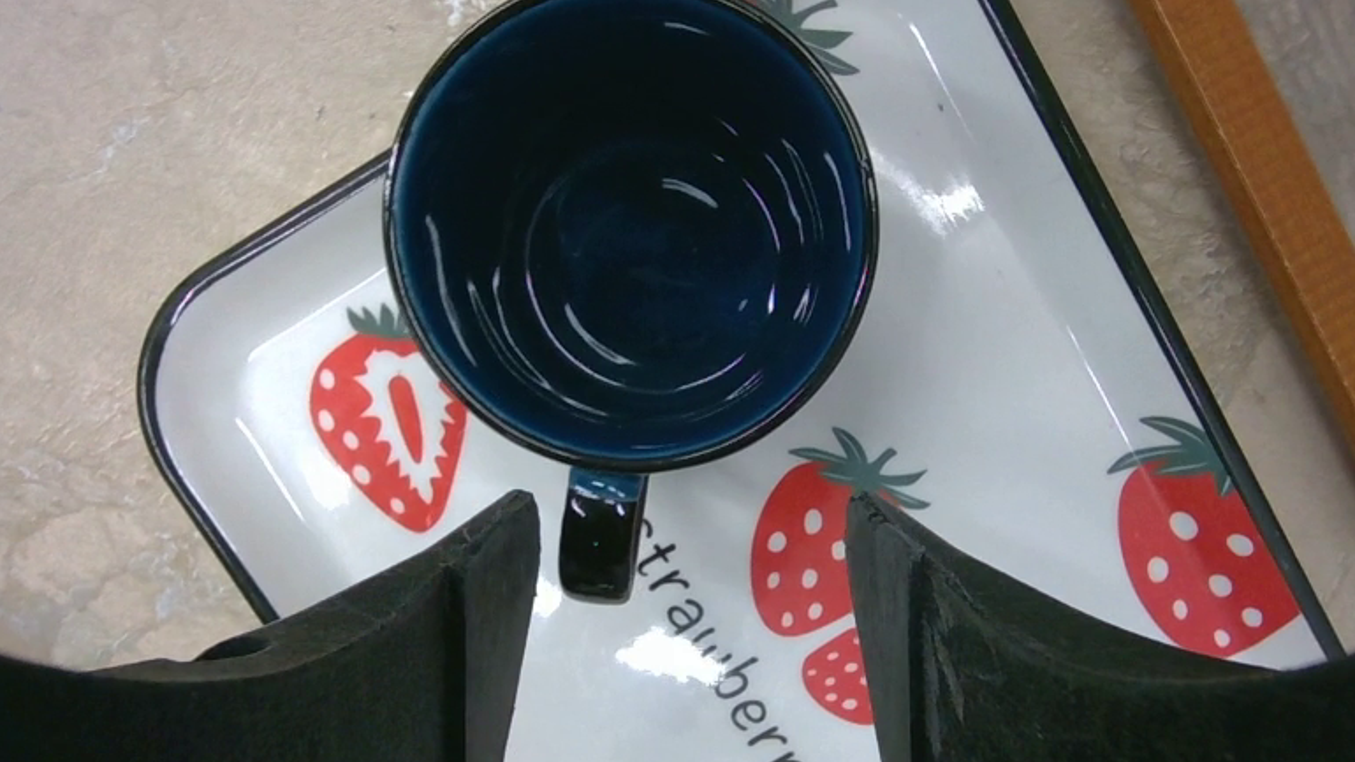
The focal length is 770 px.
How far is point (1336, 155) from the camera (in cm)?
22.1
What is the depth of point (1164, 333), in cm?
21.1
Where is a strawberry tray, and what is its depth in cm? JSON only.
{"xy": [1014, 407], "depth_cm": 22.6}
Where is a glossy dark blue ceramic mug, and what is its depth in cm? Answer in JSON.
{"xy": [632, 213], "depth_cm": 18.6}
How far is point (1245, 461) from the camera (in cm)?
21.6
